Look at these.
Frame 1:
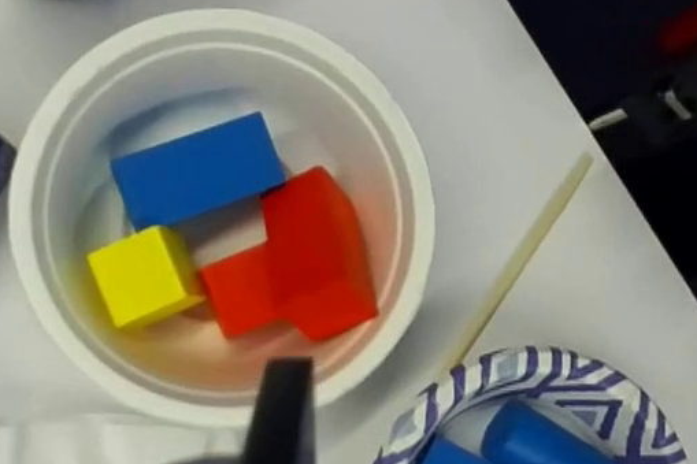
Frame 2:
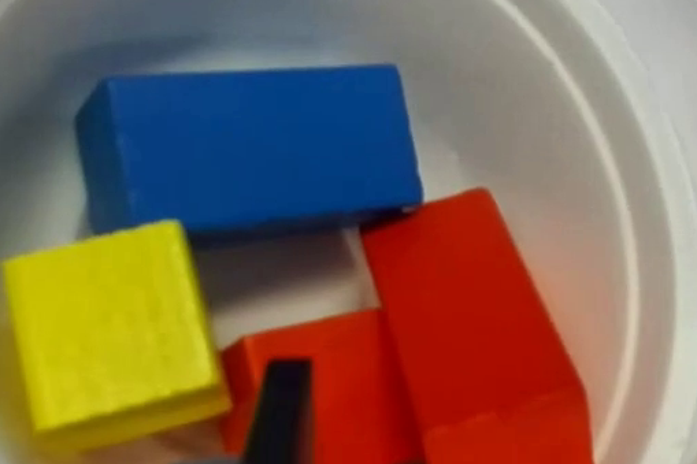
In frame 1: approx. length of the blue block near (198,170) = 6.2cm
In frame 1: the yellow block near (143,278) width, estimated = 3.7cm
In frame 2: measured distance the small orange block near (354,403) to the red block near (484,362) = 2.5cm
